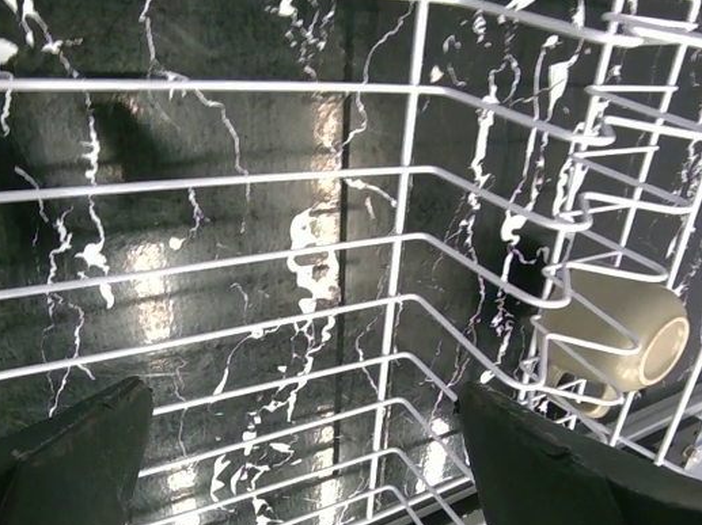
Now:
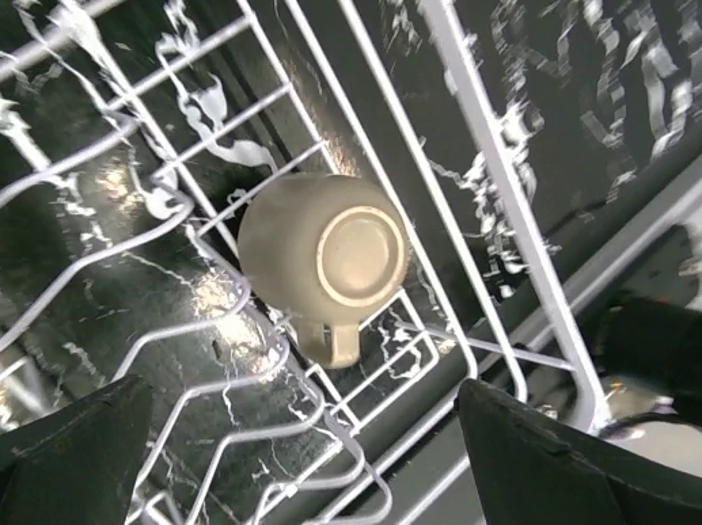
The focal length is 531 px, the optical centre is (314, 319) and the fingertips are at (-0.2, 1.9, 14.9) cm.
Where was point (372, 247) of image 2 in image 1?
[668, 349]
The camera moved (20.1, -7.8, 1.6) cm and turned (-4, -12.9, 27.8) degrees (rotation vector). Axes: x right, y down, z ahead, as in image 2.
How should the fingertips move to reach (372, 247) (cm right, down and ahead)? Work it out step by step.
In image 1: (668, 349)
Lens distortion: small
With the camera's turn undone = (668, 349) rotated by (4, 12.9, -27.8) degrees = (831, 77)
Shift in x = 831 − 372 = 459 px
Pixels from centre = 831 − 314 = 517 px
Depth = (focal length × move right − pixels from centre × move ahead) ÷ shift = (531 × 20.1 − 517 × 1.6) ÷ 459 = (10673.1 − 827.2) ÷ 459 = 9845.9 ÷ 459 = 21.5 cm
Right of the camera = (x − centre x) × depth ÷ focal length = (372 − 314) × 21.5 ÷ 531 = 2.3 cm
Down from the camera = (y − centre y) × depth ÷ focal length = (247 − 319) × 21.5 ÷ 531 = -2.9 cm
Offset = (right, down, depth) − fingertips = (2.3, -2.9, 21.5) − (-0.2, 1.9, 14.9) = (2.5, -4.8, 6.6) cm
Would closing now pinch that exact spot? no
